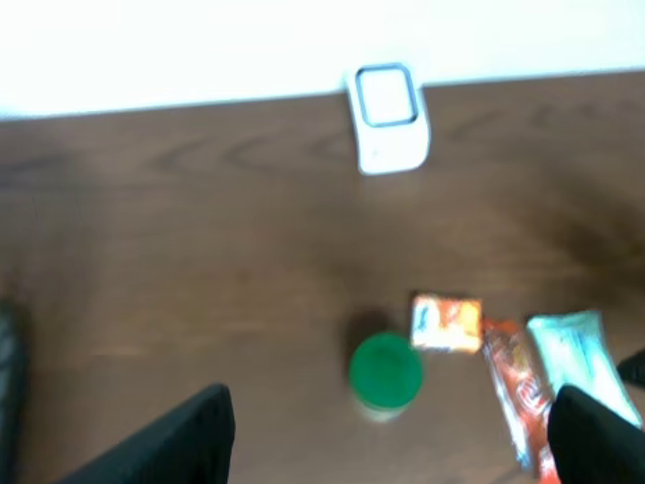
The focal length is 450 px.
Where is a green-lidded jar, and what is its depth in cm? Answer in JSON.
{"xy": [387, 362], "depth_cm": 40.0}
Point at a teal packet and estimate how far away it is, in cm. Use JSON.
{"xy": [569, 339], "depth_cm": 48.6}
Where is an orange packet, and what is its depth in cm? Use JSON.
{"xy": [522, 393], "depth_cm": 46.7}
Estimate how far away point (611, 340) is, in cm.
52.4
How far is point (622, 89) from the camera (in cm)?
74.1
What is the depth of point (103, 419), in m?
0.430
